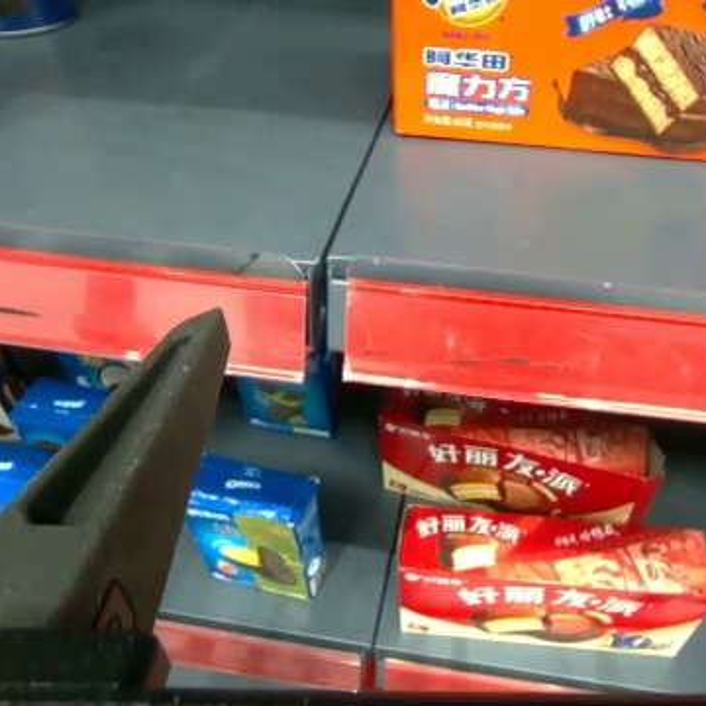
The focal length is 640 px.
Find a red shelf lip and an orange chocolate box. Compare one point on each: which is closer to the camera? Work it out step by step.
Red shelf lip: pixel (24, 297), depth ≈ 23.3 cm
Orange chocolate box: pixel (506, 457), depth ≈ 50.6 cm
Depths: 23.3 < 50.6
Closer to the camera: red shelf lip
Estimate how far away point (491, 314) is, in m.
0.209
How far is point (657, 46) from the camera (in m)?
0.238
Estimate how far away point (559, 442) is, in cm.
49.9
